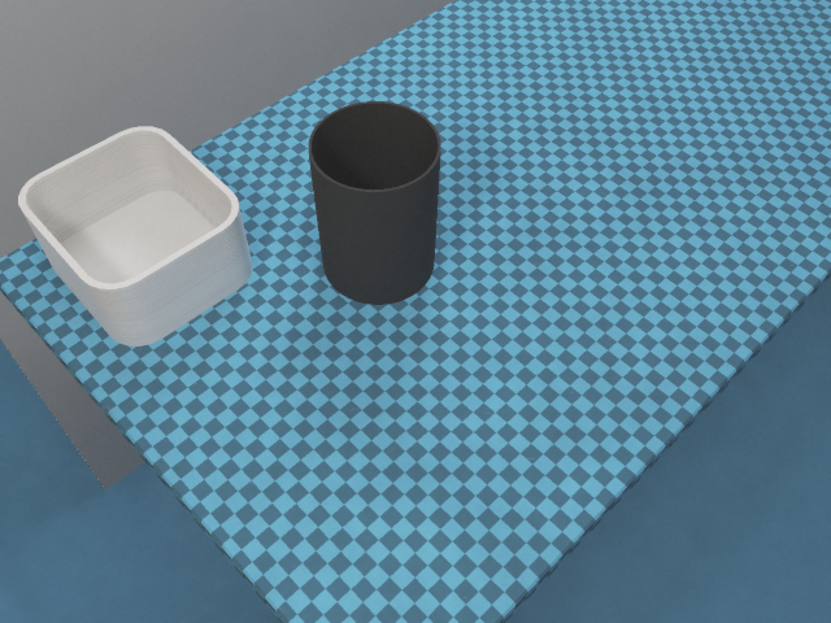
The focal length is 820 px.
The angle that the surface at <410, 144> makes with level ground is 90°.
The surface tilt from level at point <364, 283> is 89°.
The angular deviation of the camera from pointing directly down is 36°.
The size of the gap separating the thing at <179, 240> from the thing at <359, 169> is 7 centimetres.
